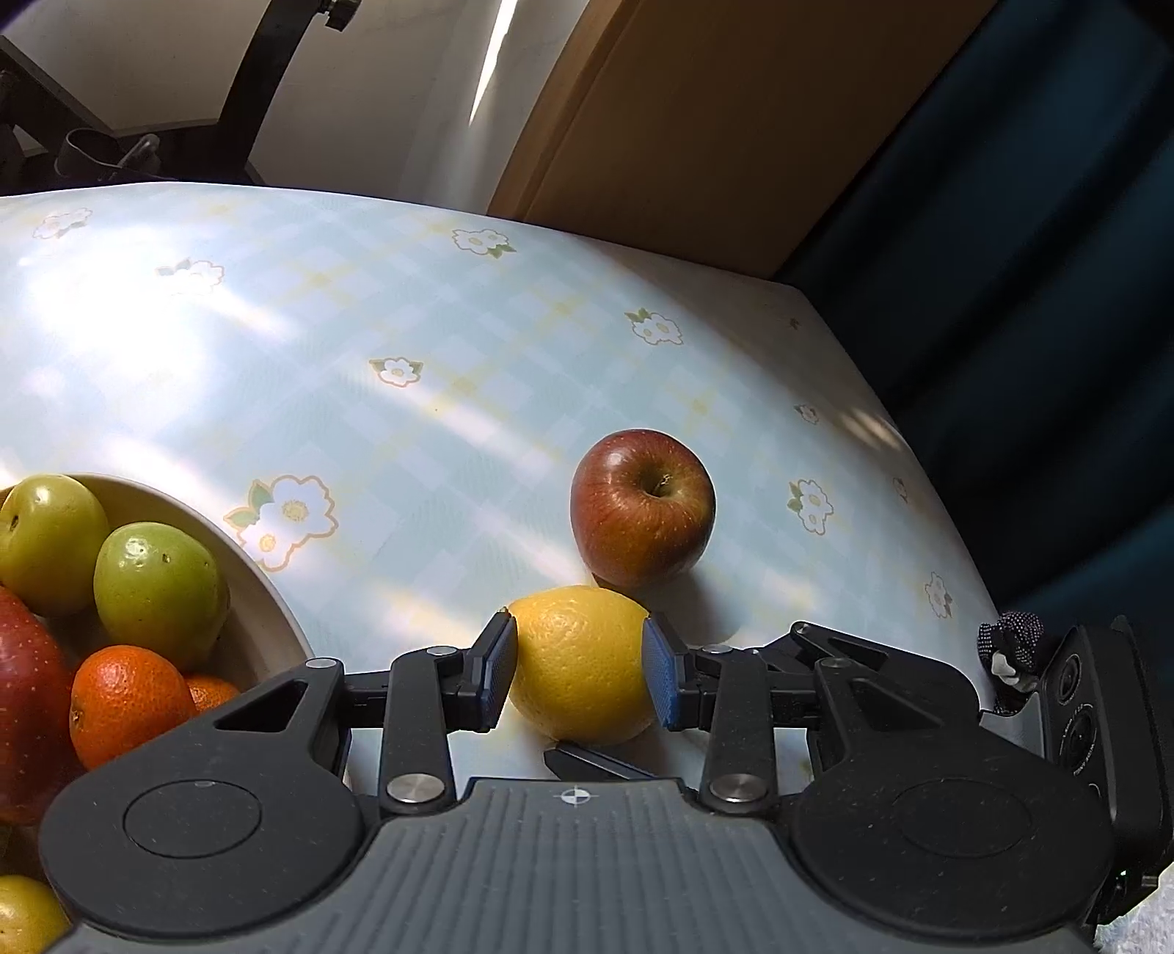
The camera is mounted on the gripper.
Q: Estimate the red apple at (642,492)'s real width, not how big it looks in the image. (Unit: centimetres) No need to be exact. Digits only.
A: 6
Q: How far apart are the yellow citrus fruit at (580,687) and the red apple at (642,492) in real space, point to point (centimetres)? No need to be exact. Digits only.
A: 9
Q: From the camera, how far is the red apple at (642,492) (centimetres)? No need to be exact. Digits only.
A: 21
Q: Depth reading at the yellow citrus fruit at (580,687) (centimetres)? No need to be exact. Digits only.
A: 14
